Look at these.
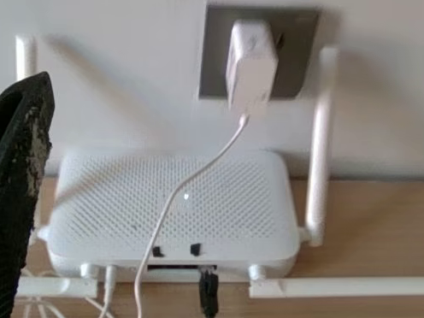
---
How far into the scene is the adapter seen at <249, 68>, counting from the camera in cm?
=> 39.2
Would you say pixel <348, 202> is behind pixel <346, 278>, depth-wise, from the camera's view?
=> Yes.
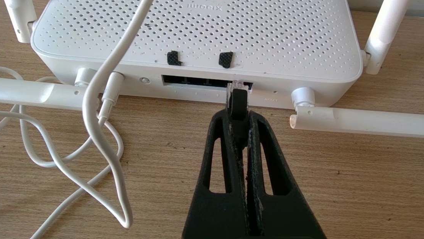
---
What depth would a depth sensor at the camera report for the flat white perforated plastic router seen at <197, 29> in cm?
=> 18.5
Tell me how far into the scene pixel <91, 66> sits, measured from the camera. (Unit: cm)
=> 17.2
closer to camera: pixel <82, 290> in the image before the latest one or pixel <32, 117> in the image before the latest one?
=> pixel <32, 117> in the image before the latest one
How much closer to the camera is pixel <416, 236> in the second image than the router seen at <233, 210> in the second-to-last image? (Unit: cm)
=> 33.5
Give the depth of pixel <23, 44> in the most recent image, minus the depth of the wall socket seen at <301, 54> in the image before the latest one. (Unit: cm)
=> -21.0
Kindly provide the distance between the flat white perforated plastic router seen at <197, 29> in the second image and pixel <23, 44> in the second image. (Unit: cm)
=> 16.0
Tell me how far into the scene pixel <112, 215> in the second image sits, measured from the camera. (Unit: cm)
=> 15.8
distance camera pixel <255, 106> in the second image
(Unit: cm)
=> 19.7
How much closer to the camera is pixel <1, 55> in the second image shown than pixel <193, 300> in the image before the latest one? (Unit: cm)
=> 25.4
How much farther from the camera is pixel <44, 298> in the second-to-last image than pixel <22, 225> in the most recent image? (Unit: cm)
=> 31.3
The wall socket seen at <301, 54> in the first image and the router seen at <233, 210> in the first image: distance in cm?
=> 14.7
